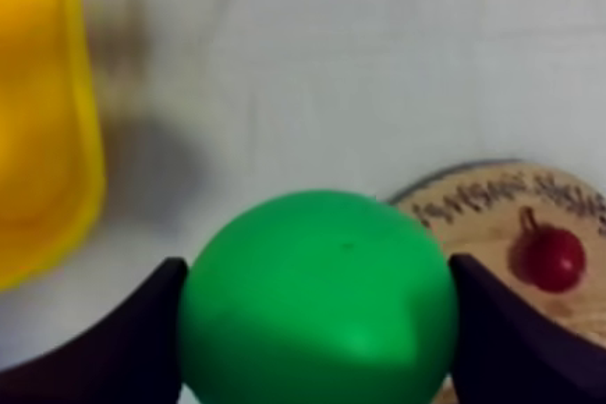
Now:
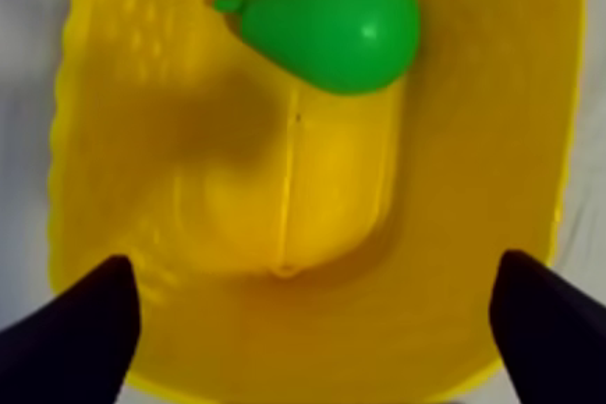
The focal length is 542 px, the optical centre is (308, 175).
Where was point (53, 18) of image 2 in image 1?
out of view
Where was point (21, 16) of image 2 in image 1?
out of view
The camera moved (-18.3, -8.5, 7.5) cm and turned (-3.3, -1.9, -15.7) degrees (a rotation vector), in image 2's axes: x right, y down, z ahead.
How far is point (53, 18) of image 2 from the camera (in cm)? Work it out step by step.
Same point in image 1: out of view, so can't triangulate
Depth by eye: about 26.2 cm
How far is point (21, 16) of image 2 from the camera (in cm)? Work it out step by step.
Same point in image 1: out of view, so can't triangulate
Depth by eye: about 26.0 cm
